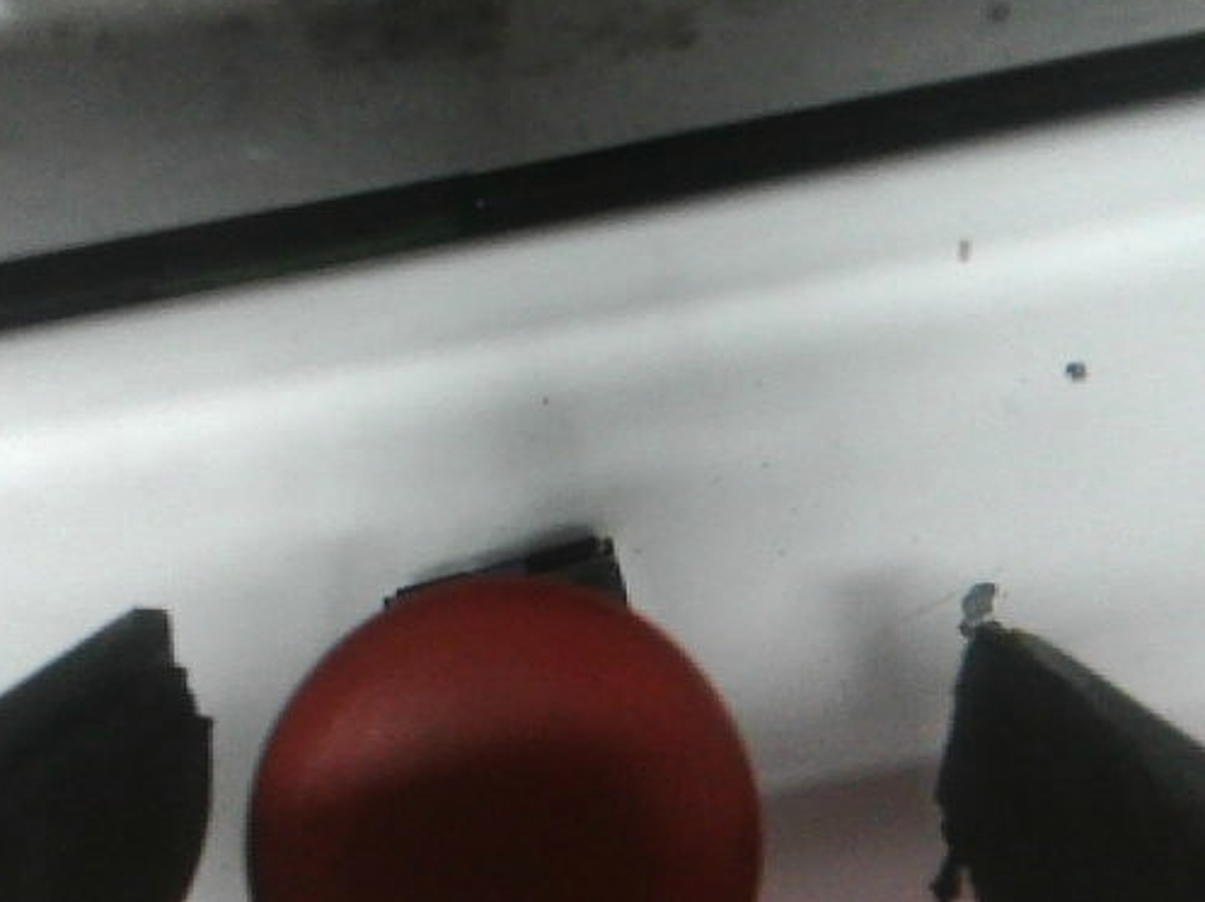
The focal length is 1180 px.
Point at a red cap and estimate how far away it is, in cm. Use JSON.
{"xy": [504, 823], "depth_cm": 8.7}
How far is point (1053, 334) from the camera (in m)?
0.17
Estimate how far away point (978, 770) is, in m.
0.10
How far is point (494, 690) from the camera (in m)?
0.09
